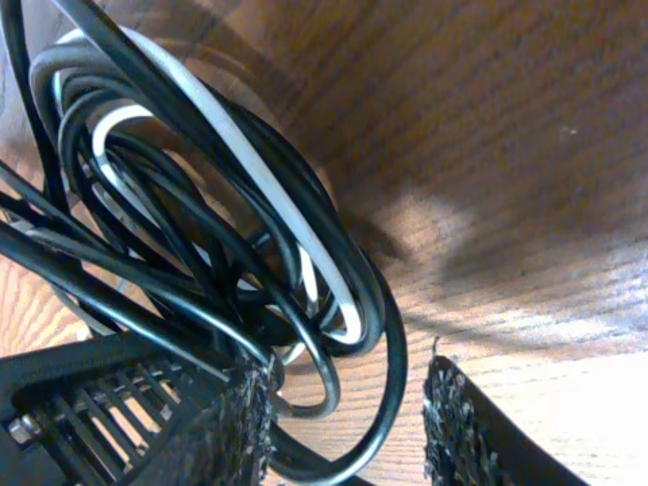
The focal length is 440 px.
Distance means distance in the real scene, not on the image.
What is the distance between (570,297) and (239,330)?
0.278 feet

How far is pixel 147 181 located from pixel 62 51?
38 millimetres

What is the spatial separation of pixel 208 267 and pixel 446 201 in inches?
2.83

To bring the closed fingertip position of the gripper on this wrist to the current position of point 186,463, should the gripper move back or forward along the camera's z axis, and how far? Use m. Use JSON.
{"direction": "back", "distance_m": 0.036}

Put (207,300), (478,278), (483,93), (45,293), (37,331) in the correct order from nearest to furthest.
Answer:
(483,93) < (478,278) < (207,300) < (45,293) < (37,331)

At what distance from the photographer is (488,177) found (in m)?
0.083

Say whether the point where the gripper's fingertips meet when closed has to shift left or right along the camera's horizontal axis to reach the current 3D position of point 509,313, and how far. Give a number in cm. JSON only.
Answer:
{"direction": "right", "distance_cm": 3.9}

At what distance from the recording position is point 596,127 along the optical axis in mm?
69

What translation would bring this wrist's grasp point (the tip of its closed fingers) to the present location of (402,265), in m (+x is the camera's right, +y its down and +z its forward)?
(0.016, -0.029, 0.013)

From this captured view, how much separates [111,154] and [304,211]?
0.064m

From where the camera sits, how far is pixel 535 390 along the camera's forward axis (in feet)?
0.350

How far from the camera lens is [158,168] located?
4.82 inches

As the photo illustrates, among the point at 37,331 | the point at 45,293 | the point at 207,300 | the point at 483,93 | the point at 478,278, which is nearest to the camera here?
the point at 483,93

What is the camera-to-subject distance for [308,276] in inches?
4.32

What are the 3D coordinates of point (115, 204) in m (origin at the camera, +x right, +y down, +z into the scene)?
(-0.064, -0.012, 0.136)

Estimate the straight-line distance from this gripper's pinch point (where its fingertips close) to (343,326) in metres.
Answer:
0.022

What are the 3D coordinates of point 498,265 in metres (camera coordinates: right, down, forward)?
(0.038, 0.005, 0.093)

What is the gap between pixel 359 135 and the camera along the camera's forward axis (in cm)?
9.4

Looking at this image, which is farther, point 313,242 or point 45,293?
point 45,293

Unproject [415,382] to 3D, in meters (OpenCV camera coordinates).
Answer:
(0.028, 0.042, 0.131)

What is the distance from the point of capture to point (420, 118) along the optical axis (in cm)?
8.4

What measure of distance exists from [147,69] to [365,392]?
116 mm

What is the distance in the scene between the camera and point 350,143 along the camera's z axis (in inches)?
3.80

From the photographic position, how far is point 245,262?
115 millimetres

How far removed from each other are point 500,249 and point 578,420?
0.166 feet

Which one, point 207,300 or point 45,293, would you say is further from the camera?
point 45,293

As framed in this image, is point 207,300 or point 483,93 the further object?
point 207,300
